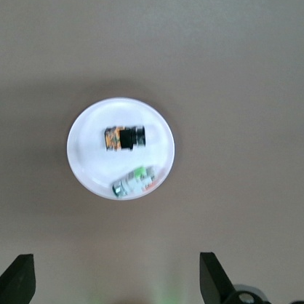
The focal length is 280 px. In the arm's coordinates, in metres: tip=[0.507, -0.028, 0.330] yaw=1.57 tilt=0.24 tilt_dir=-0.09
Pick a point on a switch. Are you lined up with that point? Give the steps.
Switch: at (124, 137)
Where the gripper would land: (131, 121)
Error right in the image ≈ -0.011 m
Error up in the image ≈ -0.024 m
Image right, in the arm's axes = (cos(yaw), sin(yaw)) = (cos(1.57), sin(1.57)) = (0.001, 1.000)
Image up, in the arm's axes = (-sin(yaw), cos(yaw)) = (-1.000, 0.001)
Move = error right × image right + error up × image up = -0.011 × (0.001, 1.000) + (-0.024) × (-1.000, 0.001) = (0.024, -0.011) m
Goal = tip + move = (0.507, -0.028) + (0.024, -0.011) = (0.531, -0.039) m
Distance to move = √(0.024² + (-0.011)²) = 0.026 m
Lined up (within 0.02 m)? 0.026 ≥ 0.02, so no
